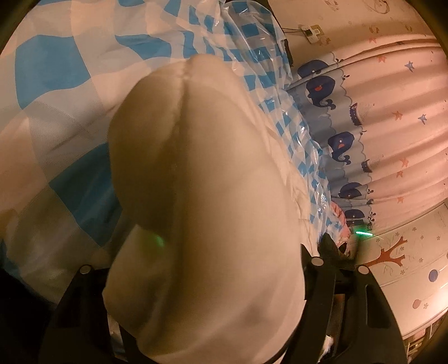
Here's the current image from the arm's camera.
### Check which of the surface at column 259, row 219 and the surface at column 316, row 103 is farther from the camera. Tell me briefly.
the surface at column 316, row 103

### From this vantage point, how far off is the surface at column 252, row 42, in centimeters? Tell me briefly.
Its depth is about 44.1 centimeters.

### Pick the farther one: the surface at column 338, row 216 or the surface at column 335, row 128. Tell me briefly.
The surface at column 338, row 216 is further.

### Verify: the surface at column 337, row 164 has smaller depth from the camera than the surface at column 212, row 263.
No

